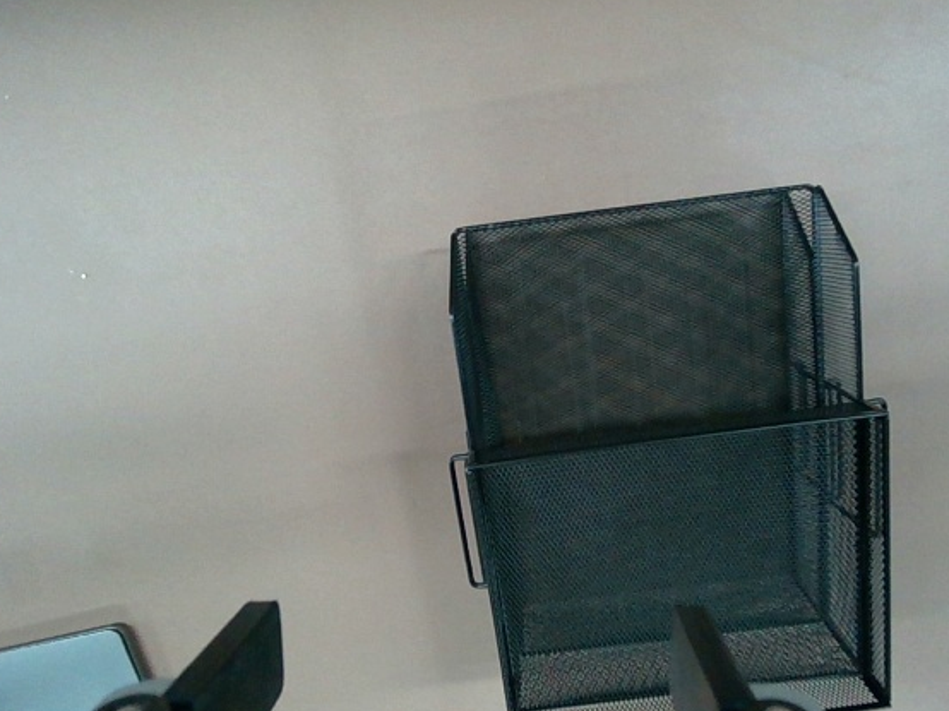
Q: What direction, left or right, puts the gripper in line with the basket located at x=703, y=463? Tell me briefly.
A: The basket located at x=703, y=463? right.
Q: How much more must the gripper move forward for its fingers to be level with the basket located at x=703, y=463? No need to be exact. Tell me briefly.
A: 370 mm.
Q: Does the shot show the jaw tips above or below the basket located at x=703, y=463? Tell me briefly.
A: The jaw tips appear below the basket located at x=703, y=463 in the shot.
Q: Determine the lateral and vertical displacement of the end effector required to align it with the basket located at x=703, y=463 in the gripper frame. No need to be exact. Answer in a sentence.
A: The gripper should go 158 mm to the right and 50 mm down.
